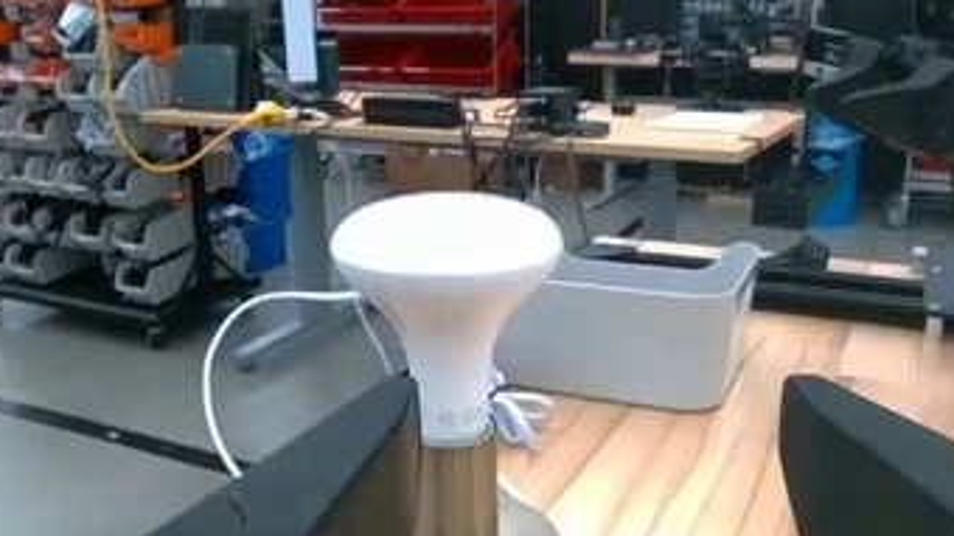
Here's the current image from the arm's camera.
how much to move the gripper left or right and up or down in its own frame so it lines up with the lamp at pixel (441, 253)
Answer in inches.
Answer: left: 1.7 inches, down: 2.3 inches
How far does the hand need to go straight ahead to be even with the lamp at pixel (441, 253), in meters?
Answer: ~0.232 meters
